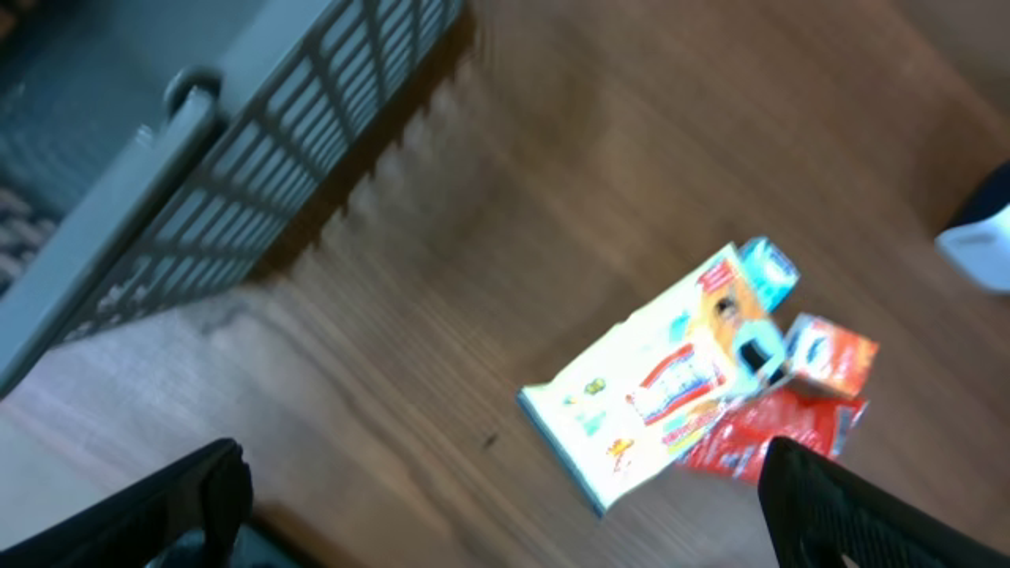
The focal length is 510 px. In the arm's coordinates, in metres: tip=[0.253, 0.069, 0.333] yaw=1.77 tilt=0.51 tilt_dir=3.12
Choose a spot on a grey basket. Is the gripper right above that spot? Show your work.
Grey basket: at (177, 220)
Where the gripper would land: (454, 340)
Error right in the picture ≈ -0.123 m
Error up in the picture ≈ 0.065 m
Picture right, in the arm's axes = (cos(yaw), sin(yaw)) = (cos(1.77), sin(1.77)) = (-0.198, 0.980)
Picture up, in the arm's axes = (-sin(yaw), cos(yaw)) = (-0.980, -0.198)
Move = error right × picture right + error up × picture up = -0.123 × (-0.198, 0.980) + 0.065 × (-0.980, -0.198) = (-0.039, -0.133) m
Goal = tip + move = (0.253, 0.069) + (-0.039, -0.133) = (0.214, -0.064) m
Length of the move = √((-0.039)² + (-0.133)²) = 0.139 m
Lined up (within 0.02 m)? 0.139 ≥ 0.02, so no
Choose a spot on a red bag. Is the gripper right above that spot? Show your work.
Red bag: at (815, 420)
Where the gripper would land: (454, 340)
Error right in the picture ≈ 0.311 m
Error up in the picture ≈ -0.066 m
Picture right, in the arm's axes = (cos(yaw), sin(yaw)) = (cos(1.77), sin(1.77)) = (-0.198, 0.980)
Picture up, in the arm's axes = (-sin(yaw), cos(yaw)) = (-0.980, -0.198)
Move = error right × picture right + error up × picture up = 0.311 × (-0.198, 0.980) + (-0.066) × (-0.980, -0.198) = (0.003, 0.318) m
Goal = tip + move = (0.253, 0.069) + (0.003, 0.318) = (0.256, 0.387) m
Length of the move = √(0.003² + 0.318²) = 0.318 m
Lined up (within 0.02 m)? 0.318 ≥ 0.02, so no
